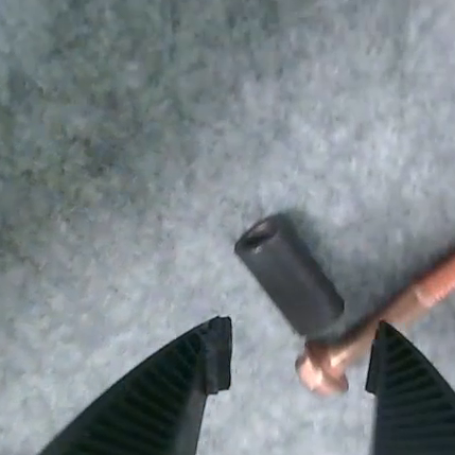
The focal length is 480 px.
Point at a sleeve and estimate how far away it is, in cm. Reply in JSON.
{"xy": [290, 278], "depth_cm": 13.8}
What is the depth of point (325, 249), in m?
0.148
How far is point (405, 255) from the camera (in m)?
0.148
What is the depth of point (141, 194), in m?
0.141
